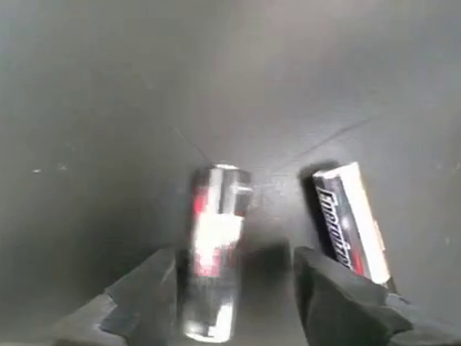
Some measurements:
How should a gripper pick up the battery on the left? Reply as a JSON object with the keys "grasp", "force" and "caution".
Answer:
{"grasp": "close the fingers on its two long sides, near the middle", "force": "gentle but firm", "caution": "it is round and may roll if nudged"}
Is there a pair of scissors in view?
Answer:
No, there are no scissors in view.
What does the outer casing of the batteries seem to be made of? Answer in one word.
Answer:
Metal
